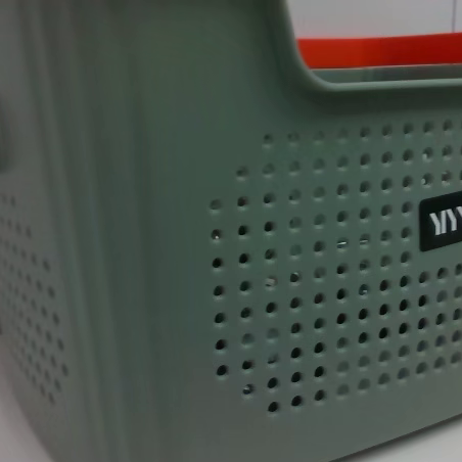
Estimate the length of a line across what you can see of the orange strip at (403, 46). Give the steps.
True size ≈ 2.3 cm
Endpoints: (403, 36), (405, 65)
Size in pixels = √((405 - 403)² + (65 - 36)²) = 29 px
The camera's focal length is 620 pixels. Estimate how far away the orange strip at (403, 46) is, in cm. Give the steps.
Distance = focal length · true size / size in pixels = 620 · 2.3 / 29 = 49.2 cm
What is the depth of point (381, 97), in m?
0.224
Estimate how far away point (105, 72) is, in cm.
18.3
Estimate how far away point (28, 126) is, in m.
0.208
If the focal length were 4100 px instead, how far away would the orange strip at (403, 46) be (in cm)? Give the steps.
Distance = focal length · true size / size in pixels = 4100 · 2.3 / 29 = 325.2 cm
